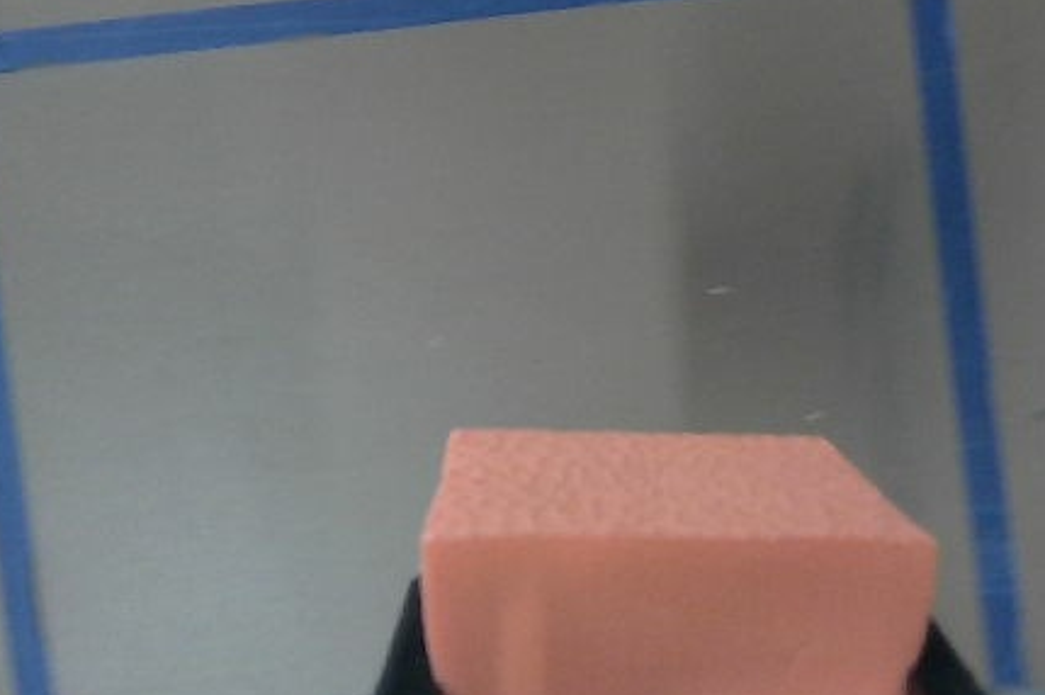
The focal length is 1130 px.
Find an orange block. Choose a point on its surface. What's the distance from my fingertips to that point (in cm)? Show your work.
Where the fingertips would meet: pixel (655, 633), depth ≈ 16.0 cm
Orange block: pixel (676, 618), depth ≈ 12.2 cm
Forward = object depth − fingertip depth = 12.2 − 16.0 = -3.8 cm
Right of the fingertips ≈ -0.1 cm
Down from the fingertips ≈ -1.5 cm
Total distance = √(forward² + right² + down²) = √((-3.8)² + (-0.1)² + (-1.5)²) = 4.1 cm
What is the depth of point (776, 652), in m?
0.12
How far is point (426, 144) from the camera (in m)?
0.28
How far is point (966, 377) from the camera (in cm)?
28.0
